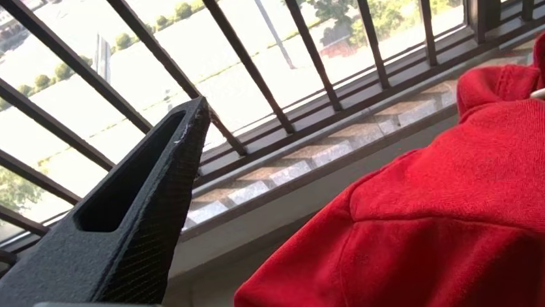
Q: What's the distance from my viewpoint to the surface at (366, 29), in inches? Digits only.
A: 33.3
Q: does the surface at (487, 30) sit further than 60 inches away from the lens
Return a boolean.
A: false
Q: Which is farther from the spot the photo was taken from, the surface at (277, 25) or the surface at (21, 168)?
A: surface at (21, 168)
Q: Next, the distance between the surface at (149, 88) and the surface at (277, 25). Use inches. Digits only.
A: 11.4
Q: what is distance of the surface at (399, 27) to the camera
Use inches. Digits only.
A: 35.3
Q: Tell me the distance from the viewpoint to the surface at (98, 110). Use inches. Digits only.
A: 35.8
